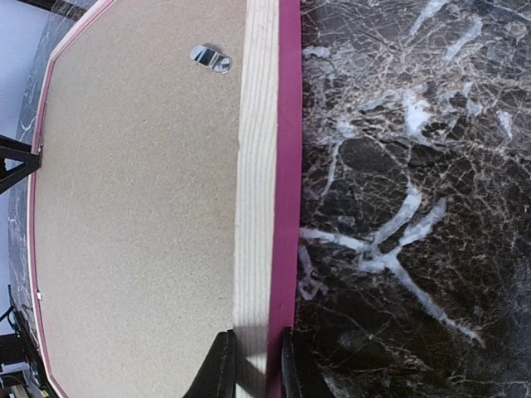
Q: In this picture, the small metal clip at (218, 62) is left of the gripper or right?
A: left
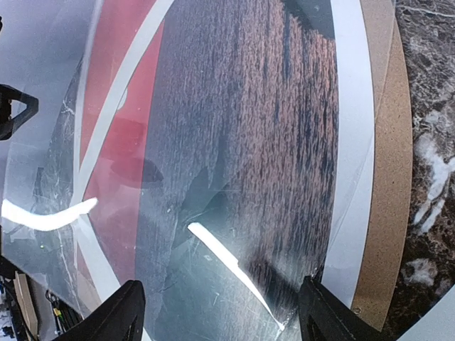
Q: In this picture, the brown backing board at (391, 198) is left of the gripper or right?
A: right
